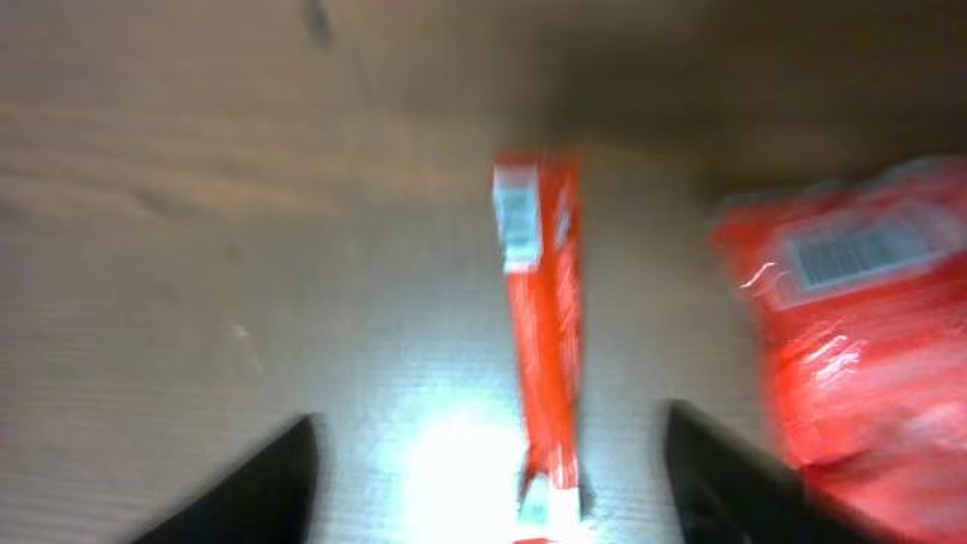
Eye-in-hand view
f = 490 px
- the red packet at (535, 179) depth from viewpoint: 18.1 centimetres
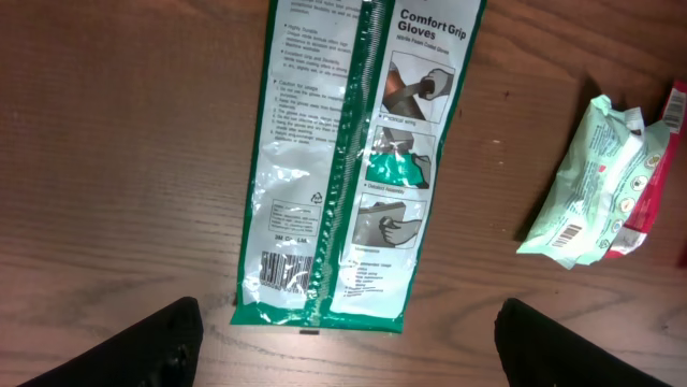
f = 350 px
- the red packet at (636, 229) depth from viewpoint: 28.9 centimetres
